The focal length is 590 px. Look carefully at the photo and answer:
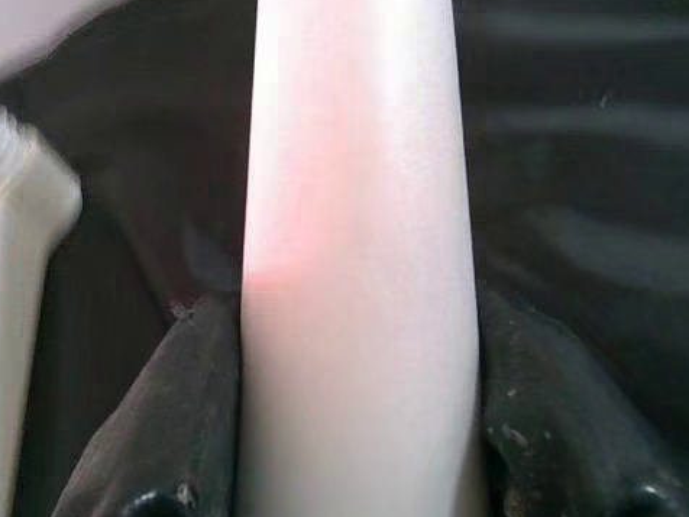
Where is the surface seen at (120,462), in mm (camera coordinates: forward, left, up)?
(58, 23, -21)

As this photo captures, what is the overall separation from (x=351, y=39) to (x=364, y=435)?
0.055 m

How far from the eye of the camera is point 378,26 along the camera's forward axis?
0.281ft

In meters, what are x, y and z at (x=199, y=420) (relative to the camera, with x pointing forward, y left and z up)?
(0.064, 0.016, -0.018)

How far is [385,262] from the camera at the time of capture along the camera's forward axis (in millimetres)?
74

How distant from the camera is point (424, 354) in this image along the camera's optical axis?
0.233 feet

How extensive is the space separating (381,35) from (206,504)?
0.066 metres

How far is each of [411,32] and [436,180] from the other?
24 millimetres

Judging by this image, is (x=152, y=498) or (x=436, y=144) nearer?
(x=152, y=498)

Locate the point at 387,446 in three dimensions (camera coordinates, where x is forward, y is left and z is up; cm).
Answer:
(6.8, -0.5, -2.2)

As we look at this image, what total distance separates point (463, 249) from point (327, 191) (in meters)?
0.020

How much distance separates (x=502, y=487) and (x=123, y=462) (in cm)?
4.2

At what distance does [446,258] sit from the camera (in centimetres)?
7.7

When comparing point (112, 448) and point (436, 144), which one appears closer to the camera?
point (112, 448)

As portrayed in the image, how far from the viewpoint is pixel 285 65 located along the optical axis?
0.291 feet

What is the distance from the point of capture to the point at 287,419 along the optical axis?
7.1 cm

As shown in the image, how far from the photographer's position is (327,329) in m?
0.072

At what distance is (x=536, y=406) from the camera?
0.214ft

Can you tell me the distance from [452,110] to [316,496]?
5.8 cm

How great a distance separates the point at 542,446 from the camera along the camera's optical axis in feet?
0.206
